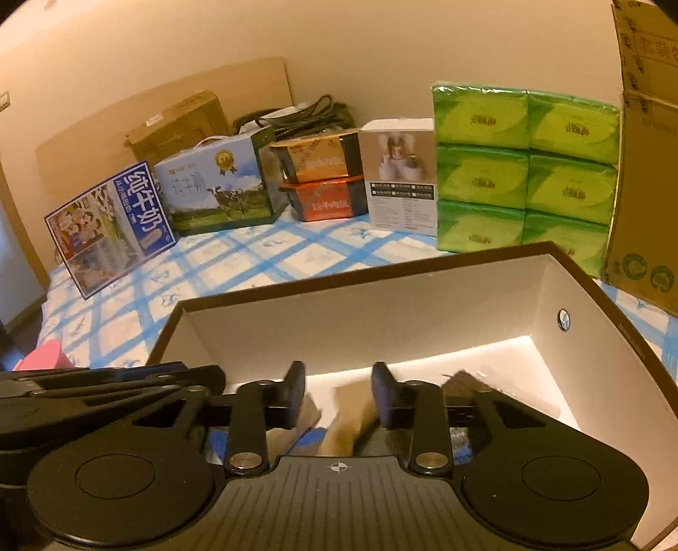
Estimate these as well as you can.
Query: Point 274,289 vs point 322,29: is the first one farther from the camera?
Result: No.
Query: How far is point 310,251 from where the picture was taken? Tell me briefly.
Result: Approximately 0.538 m.
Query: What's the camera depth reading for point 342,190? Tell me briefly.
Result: Close to 0.592 m.
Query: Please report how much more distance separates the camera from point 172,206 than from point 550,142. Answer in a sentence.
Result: Depth difference is 0.378 m.
